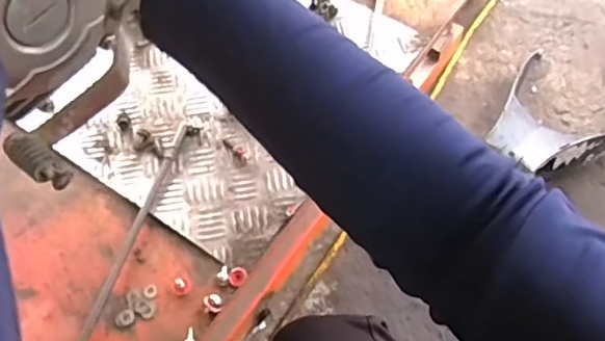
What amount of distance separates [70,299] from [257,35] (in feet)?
1.329

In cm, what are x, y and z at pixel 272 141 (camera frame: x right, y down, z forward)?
(-1.7, -1.7, 34.3)

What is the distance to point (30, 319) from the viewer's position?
576mm

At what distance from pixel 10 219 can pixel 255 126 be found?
422 mm

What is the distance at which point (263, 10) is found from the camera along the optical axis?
0.301 metres

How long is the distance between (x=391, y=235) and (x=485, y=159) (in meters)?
0.066

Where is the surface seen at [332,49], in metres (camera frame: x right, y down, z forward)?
(0.016, -0.064, 0.309)

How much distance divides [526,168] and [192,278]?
0.619 m

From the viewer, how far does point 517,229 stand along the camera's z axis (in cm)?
28.3

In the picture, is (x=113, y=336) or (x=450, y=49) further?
(x=450, y=49)

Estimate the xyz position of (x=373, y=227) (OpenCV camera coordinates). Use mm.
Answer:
(40, 32, 329)

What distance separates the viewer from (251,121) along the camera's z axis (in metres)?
0.346

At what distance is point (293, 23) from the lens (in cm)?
30.6

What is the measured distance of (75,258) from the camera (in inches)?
23.99

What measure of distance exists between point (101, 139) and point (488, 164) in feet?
1.691

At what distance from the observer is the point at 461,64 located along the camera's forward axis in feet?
4.213

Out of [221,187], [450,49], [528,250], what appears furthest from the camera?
[450,49]

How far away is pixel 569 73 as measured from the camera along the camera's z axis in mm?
1264

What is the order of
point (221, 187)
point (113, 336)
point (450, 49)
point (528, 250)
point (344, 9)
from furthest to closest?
point (450, 49) > point (344, 9) > point (221, 187) > point (113, 336) > point (528, 250)

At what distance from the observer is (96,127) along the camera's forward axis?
27.57 inches

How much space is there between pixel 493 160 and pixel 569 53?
113.1 centimetres

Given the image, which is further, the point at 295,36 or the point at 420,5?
the point at 420,5
